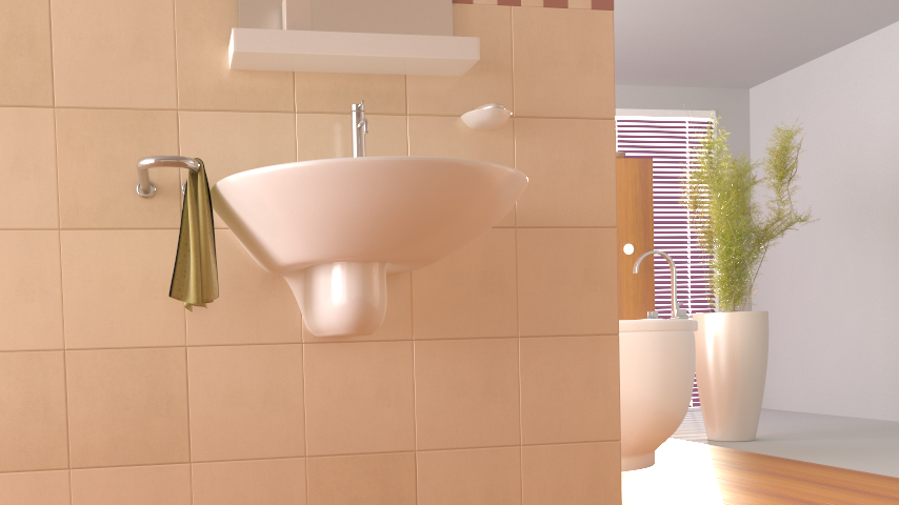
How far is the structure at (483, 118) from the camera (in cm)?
221.0
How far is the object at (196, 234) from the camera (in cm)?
196.4
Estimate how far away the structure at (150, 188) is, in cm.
195.1
